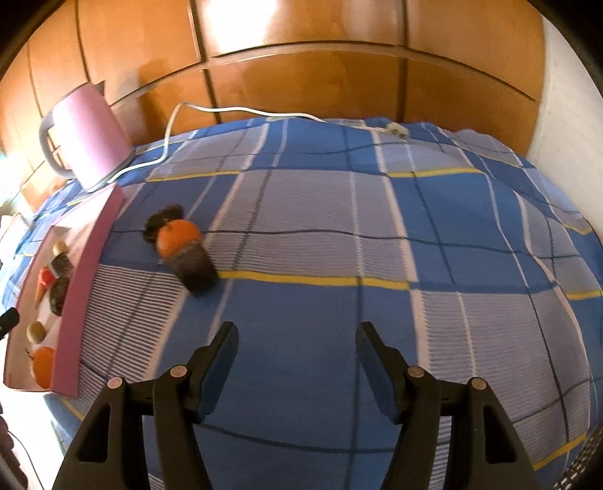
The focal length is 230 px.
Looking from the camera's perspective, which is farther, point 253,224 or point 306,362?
point 253,224

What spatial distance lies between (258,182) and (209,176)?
0.261 feet

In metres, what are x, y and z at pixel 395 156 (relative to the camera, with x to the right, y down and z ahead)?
(0.121, -0.131, 0.245)

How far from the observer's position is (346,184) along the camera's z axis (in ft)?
0.771

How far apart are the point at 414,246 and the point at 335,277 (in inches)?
2.95

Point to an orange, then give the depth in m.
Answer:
[177, 236], 0.163 m

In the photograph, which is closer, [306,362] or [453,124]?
[306,362]

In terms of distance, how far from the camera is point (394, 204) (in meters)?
0.210

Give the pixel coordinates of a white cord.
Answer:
[241,109]

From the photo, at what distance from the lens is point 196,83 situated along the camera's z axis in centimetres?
34.9

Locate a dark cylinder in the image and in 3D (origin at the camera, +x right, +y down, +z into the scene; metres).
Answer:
[193,268], at (-0.068, 0.004, 0.142)

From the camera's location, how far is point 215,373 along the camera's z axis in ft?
0.255

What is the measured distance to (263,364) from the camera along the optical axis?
12.6cm

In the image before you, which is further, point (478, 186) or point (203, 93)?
point (203, 93)

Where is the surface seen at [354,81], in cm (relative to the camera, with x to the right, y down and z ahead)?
(10.9, -34.6, 33.0)

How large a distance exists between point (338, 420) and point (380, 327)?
62 millimetres

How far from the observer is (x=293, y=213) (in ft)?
0.692

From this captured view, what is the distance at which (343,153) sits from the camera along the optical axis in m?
0.275

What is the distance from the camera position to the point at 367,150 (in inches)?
10.26

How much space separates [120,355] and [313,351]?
0.473 feet
